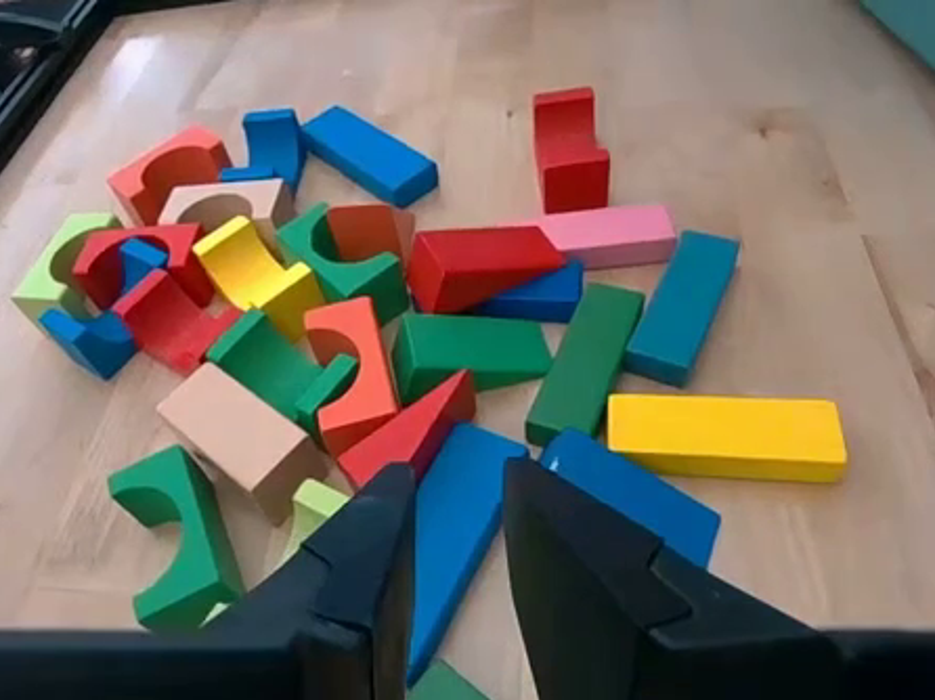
Prompt: If you tore the picture into two strips with a vertical tear separating the plain wooden block at pixel (x=229, y=426) from the yellow bar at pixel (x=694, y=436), which strip would the yellow bar be on, the left or right strip?
(1) right
(2) left
Response: (1)

Prompt: Suppose someone exchanges the positions of the plain wooden block at pixel (x=229, y=426) and the yellow bar; where would the yellow bar sit relative to the plain wooden block at pixel (x=229, y=426) in the photo, left or right?
(1) left
(2) right
Response: (1)

